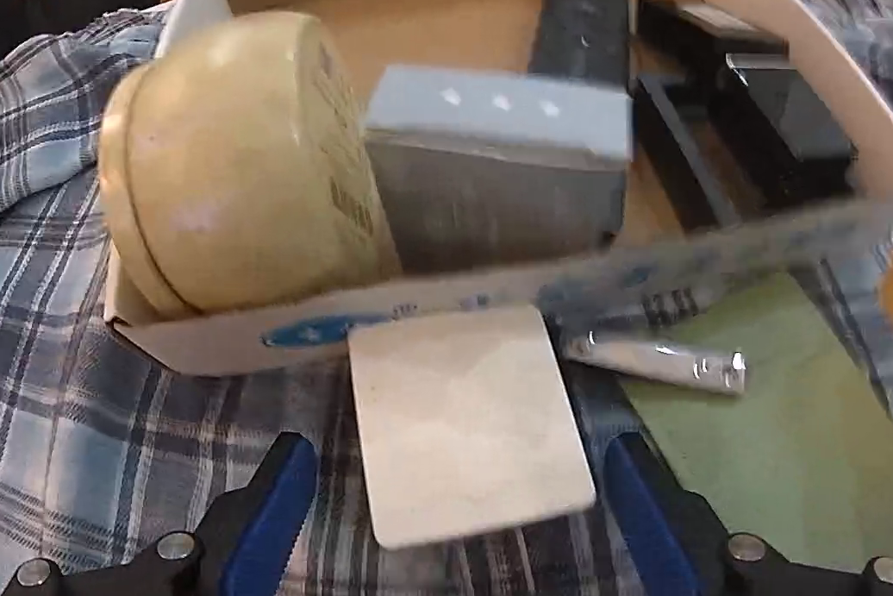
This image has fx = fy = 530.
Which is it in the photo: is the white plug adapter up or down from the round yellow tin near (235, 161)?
Down.
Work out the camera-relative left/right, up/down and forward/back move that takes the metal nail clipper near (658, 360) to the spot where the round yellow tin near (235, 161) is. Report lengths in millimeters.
90 millimetres to the left, then 40 millimetres up, then 42 millimetres back.
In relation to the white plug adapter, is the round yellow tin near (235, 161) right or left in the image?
Left.
